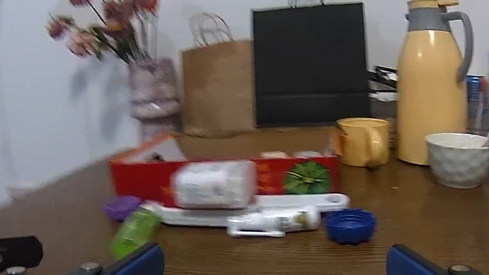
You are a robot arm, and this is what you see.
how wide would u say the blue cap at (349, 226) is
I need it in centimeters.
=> approximately 5.3 centimeters
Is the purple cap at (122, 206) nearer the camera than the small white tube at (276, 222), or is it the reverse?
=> the small white tube
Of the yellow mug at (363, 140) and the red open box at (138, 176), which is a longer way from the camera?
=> the yellow mug
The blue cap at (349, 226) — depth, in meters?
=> approximately 0.340 meters
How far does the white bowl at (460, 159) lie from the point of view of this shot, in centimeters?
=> approximately 43.3 centimeters
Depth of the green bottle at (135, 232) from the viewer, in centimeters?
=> approximately 32.9 centimeters
